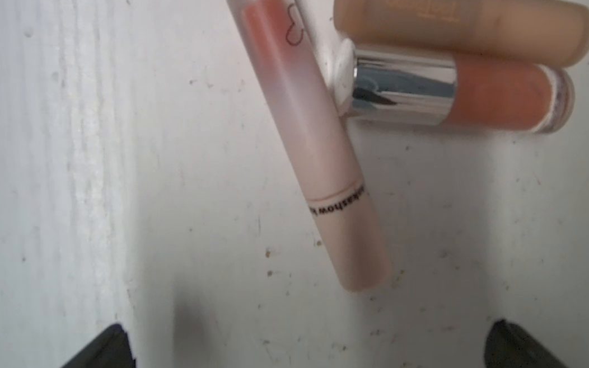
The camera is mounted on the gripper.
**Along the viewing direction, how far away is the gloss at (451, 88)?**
Around 0.108 m.

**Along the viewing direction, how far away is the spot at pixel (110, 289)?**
Around 0.125 m.

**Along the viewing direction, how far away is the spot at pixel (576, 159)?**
Around 0.143 m.

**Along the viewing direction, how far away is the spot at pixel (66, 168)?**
Around 0.114 m.

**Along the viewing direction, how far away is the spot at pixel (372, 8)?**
Around 0.101 m.

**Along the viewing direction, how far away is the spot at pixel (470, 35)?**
Around 0.108 m.

